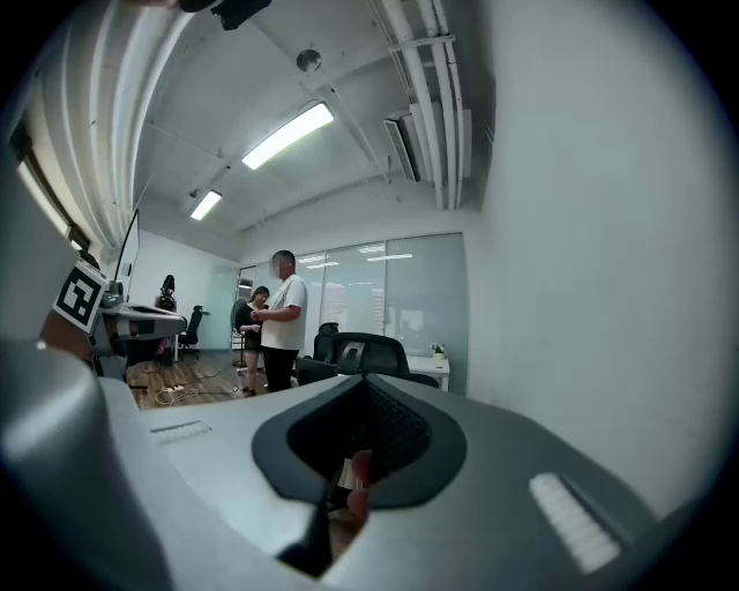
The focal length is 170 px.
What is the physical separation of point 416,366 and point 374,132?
8.935ft

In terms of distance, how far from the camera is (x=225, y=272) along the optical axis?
380.6 cm

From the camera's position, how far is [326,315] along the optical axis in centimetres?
269.5

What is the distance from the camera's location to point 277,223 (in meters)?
3.67

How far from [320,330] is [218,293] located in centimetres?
360.8

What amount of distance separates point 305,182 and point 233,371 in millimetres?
3651

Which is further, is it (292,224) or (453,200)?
(292,224)

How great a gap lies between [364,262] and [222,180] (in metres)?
2.94

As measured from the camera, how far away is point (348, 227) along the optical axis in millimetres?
2777

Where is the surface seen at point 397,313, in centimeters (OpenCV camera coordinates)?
(38.0, 26.3, 223.8)

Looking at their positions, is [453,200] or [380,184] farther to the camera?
[380,184]

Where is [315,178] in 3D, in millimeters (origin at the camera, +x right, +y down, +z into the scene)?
(-874, -1910, 2531)

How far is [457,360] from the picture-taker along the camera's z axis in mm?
1842

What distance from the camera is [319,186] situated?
2.60 m

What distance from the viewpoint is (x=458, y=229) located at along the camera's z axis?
2042 millimetres

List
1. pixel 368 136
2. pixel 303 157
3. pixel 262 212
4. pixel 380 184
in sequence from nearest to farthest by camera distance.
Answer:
pixel 368 136 → pixel 303 157 → pixel 380 184 → pixel 262 212

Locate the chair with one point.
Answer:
[364,352]

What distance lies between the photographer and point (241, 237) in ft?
13.83
